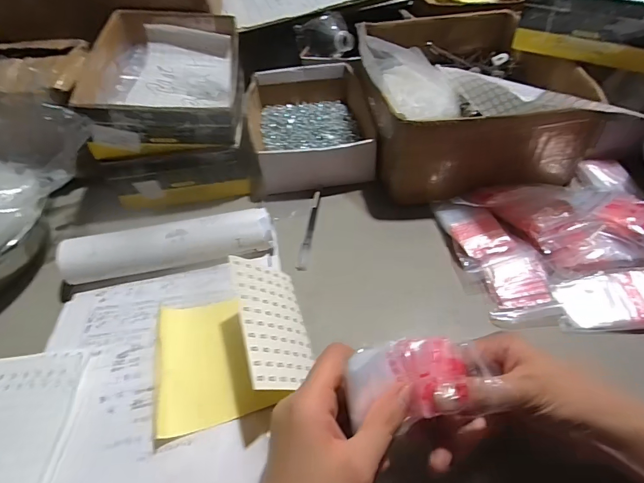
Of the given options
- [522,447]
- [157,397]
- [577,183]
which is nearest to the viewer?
[522,447]

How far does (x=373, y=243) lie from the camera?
468 mm

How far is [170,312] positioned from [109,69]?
1.239 ft

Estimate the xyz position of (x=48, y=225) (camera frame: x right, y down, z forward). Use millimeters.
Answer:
(-355, -21, 529)

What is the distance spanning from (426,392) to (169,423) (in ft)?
0.702

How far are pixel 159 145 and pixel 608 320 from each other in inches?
20.83

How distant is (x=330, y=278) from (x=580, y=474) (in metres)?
0.280

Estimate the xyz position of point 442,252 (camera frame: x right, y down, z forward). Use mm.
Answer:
(138, 13, 435)

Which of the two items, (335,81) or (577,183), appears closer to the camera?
(577,183)

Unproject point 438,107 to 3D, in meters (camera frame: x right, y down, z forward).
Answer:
(0.142, -0.161, 0.465)

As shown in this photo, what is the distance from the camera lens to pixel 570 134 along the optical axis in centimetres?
44.2

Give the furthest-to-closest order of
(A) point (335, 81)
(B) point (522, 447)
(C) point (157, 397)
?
1. (A) point (335, 81)
2. (C) point (157, 397)
3. (B) point (522, 447)

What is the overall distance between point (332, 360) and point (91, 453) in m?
0.225

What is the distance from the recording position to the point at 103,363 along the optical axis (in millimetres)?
376

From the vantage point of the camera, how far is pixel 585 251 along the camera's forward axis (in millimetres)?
402

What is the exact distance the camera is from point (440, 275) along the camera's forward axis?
0.420 m

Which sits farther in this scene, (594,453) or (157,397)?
(157,397)

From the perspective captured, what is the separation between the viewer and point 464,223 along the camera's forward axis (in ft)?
1.442

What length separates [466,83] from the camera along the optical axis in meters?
0.519

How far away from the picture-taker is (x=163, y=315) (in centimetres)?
38.3

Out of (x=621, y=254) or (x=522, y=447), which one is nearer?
(x=522, y=447)

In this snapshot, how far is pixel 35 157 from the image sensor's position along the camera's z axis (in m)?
0.497

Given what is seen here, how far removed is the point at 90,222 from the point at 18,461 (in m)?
0.312
